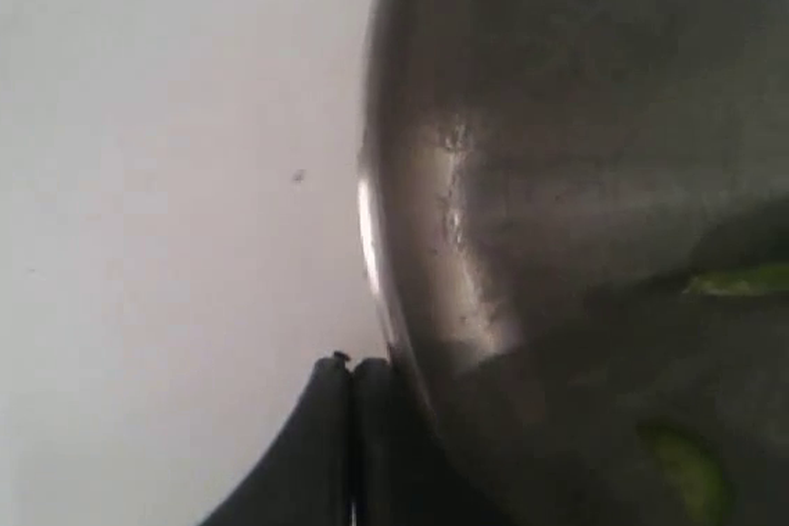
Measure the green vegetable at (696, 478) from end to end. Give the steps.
Real span ≈ 2.1 cm
Edge pixels: (662, 422), (723, 522)
Span in pixels = sqrt((723 - 662)^2 + (522 - 422)^2) = 117 px
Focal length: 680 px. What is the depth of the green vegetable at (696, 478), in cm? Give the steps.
Distance from the camera = focal length * real span / span in pixels = 680 * 2.1 / 117 = 12.2 cm
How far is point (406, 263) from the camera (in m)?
0.137
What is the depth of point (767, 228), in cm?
13.6
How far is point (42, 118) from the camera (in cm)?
14.3
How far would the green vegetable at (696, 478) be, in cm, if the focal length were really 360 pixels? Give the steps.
Distance from the camera = focal length * real span / span in pixels = 360 * 2.1 / 117 = 6.5 cm
